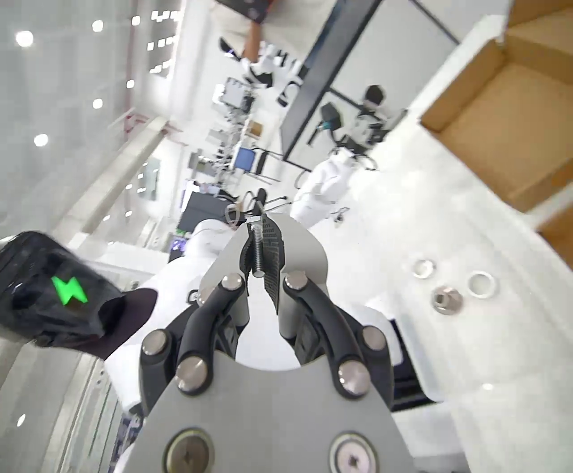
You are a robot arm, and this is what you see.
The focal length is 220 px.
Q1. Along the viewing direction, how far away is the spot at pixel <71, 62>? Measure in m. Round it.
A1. About 3.41 m

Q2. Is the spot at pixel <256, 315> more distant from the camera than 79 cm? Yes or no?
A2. No

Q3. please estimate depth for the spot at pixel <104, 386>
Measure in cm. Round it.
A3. About 396 cm

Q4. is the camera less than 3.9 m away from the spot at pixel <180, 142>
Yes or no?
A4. No

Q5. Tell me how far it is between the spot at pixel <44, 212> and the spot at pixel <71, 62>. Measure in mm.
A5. About 2772 mm

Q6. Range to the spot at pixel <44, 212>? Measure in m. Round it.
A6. About 3.90 m

